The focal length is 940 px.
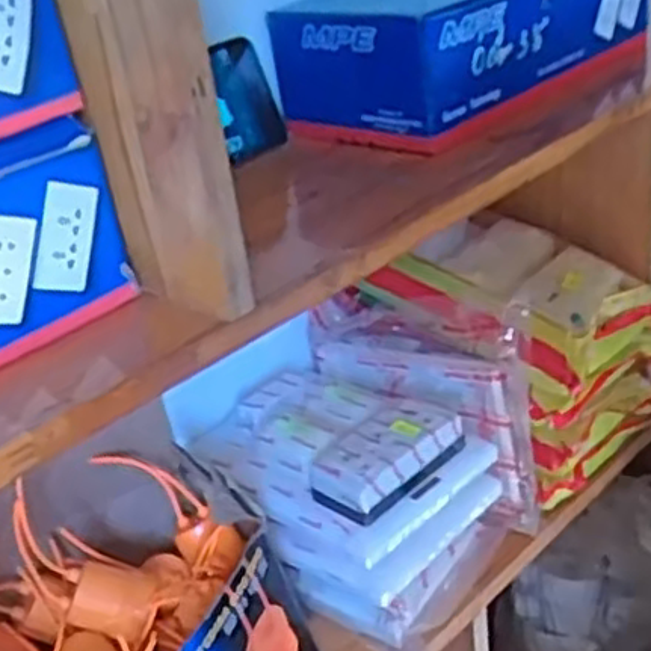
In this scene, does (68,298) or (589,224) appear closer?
(68,298)

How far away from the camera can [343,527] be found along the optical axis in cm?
58.8

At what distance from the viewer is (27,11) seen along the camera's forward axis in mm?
391

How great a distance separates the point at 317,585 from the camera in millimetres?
648

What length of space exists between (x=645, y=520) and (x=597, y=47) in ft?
1.735

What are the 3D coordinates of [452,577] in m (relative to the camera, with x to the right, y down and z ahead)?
(0.090, 0.178, 0.656)

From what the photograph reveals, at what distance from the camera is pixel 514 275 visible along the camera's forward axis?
72.2cm

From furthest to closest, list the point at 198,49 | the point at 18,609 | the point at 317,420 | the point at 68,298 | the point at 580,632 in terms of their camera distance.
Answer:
the point at 580,632 > the point at 317,420 > the point at 18,609 > the point at 68,298 > the point at 198,49

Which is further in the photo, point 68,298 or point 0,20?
point 68,298

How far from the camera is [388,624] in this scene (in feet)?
2.058

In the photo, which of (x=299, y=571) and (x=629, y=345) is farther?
(x=629, y=345)

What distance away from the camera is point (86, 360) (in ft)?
1.485

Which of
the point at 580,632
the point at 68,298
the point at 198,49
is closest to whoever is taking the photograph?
the point at 198,49

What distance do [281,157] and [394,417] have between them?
0.201 metres

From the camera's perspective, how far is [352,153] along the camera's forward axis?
63.9cm

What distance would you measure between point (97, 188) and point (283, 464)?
26.4cm

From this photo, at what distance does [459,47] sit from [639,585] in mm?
623

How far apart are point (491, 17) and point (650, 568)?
2.106ft

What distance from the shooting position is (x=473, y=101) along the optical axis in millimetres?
623

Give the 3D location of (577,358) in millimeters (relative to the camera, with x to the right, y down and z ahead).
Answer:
(183, 24, 675)

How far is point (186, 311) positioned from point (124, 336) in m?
0.037

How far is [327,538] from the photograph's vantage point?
59.9cm

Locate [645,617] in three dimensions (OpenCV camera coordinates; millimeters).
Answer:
(323, 294, 933)
